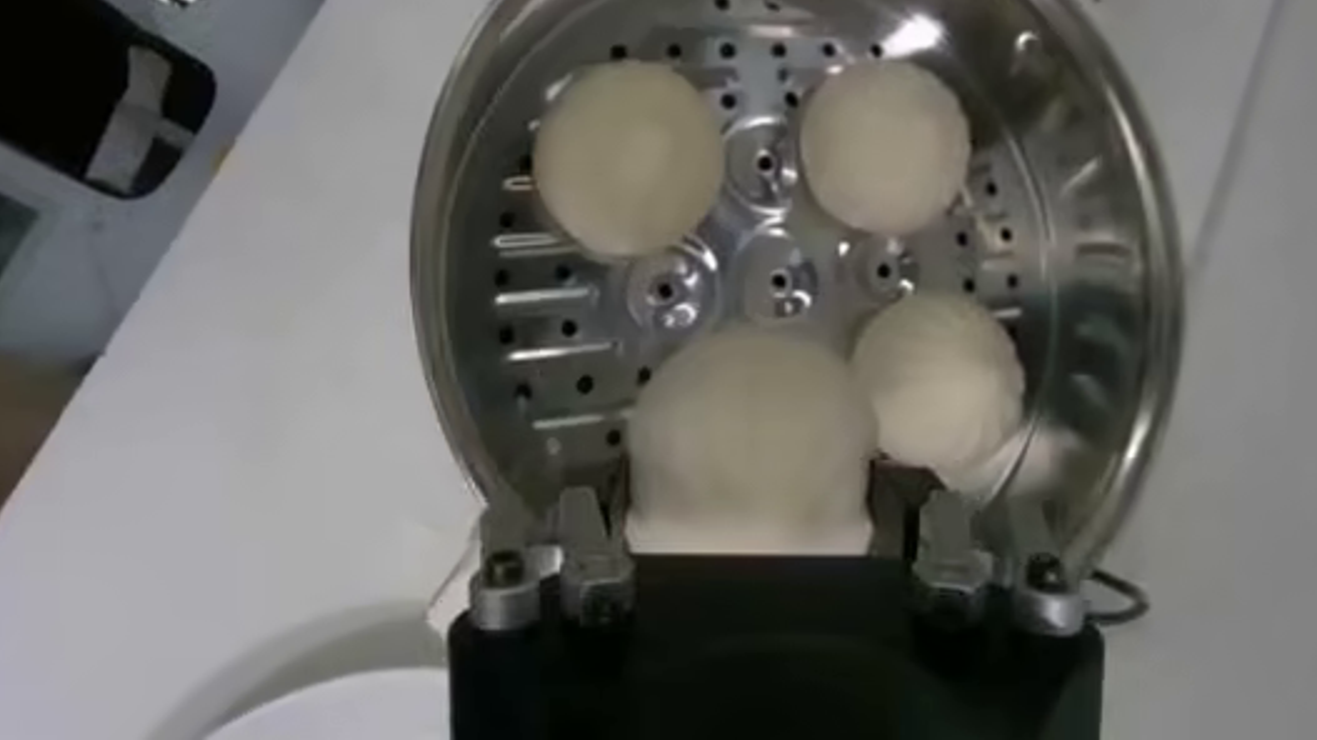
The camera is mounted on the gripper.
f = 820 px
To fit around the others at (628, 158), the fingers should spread 76mm.
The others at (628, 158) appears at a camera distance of 314mm.
